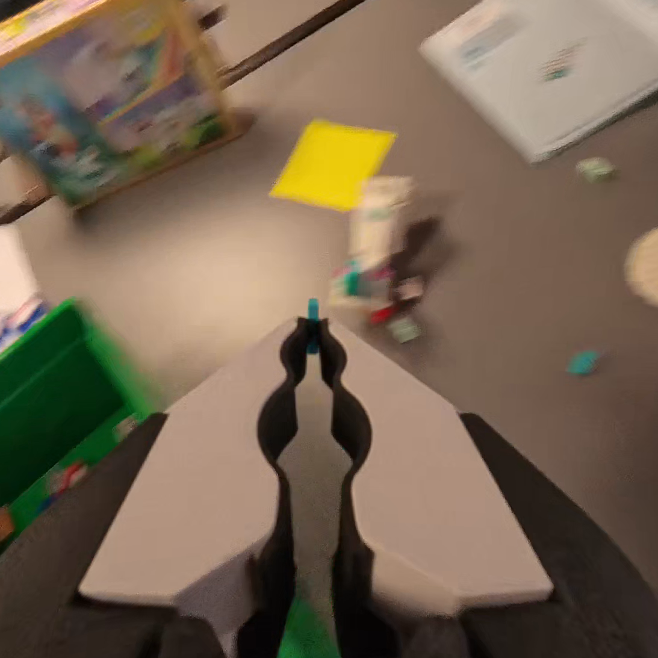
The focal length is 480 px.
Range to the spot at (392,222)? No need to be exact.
Roughly 34 cm.
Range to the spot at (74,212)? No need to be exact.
Roughly 50 cm.
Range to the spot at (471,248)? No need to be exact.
Roughly 36 cm.
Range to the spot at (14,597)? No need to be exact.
Roughly 6 cm.
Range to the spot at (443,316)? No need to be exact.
Roughly 34 cm.
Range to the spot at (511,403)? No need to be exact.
Roughly 31 cm.
